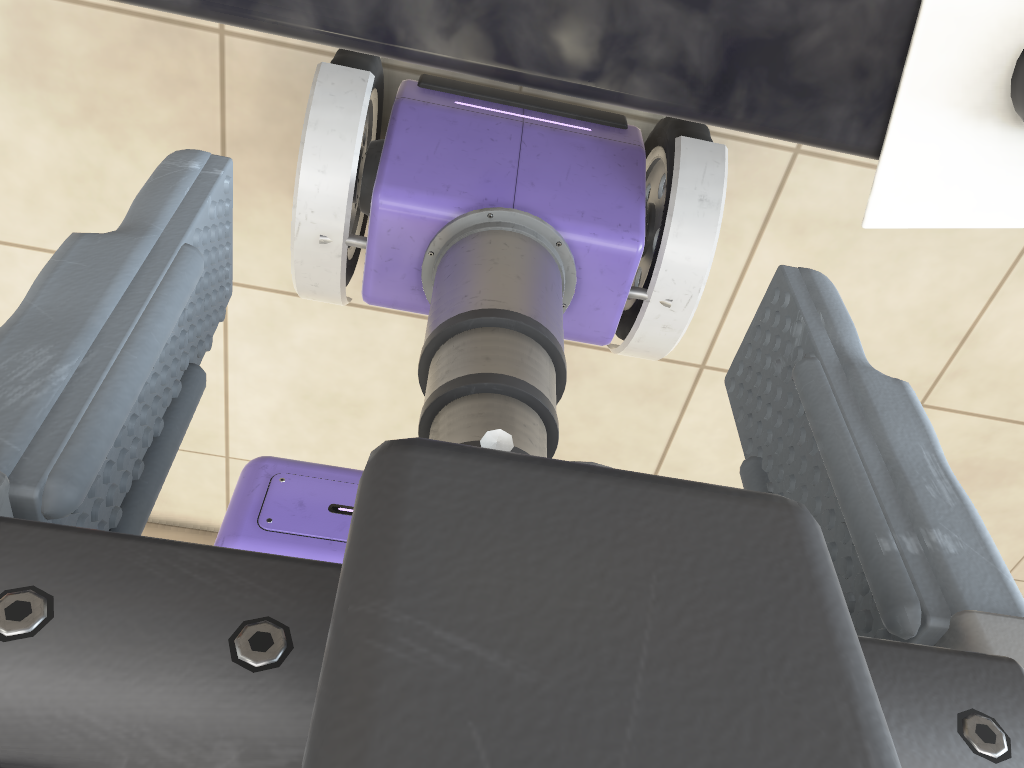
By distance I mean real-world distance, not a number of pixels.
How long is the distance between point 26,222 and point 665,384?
1.19 metres

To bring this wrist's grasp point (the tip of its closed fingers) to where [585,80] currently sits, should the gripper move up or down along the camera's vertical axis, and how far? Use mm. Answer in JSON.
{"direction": "up", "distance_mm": 182}

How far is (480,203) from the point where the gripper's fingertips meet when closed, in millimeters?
929

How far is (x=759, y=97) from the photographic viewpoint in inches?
22.85

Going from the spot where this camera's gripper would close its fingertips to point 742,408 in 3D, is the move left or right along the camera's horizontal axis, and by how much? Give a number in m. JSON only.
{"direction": "right", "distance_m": 0.044}

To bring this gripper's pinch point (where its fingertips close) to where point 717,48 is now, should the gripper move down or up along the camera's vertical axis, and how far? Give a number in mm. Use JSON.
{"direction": "up", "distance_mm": 197}

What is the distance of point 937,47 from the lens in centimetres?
55.2

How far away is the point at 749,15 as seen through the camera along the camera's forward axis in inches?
21.54

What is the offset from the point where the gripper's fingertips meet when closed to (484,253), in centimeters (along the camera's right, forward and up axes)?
(-3.0, 84.8, 13.2)

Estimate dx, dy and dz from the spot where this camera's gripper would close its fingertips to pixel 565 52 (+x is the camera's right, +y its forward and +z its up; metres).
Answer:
(0.037, 0.407, 0.196)

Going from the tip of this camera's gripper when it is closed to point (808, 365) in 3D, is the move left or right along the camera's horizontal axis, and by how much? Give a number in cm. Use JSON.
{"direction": "right", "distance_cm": 4.7}

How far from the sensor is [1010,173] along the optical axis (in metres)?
0.60

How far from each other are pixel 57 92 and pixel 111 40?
0.14 meters

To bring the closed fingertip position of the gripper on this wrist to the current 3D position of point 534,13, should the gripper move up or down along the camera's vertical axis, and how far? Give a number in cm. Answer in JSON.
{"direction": "up", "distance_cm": 21.5}

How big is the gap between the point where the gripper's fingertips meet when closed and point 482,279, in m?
0.81

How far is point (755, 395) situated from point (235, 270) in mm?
1510

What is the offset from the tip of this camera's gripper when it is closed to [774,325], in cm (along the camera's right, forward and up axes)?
(4.7, -0.7, -0.9)

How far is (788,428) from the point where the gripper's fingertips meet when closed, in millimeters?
56

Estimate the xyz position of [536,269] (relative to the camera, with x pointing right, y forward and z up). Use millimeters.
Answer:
(28, 1005, 132)

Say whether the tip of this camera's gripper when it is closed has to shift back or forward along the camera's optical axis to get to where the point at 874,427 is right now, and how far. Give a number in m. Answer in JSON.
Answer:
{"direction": "back", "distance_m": 0.036}
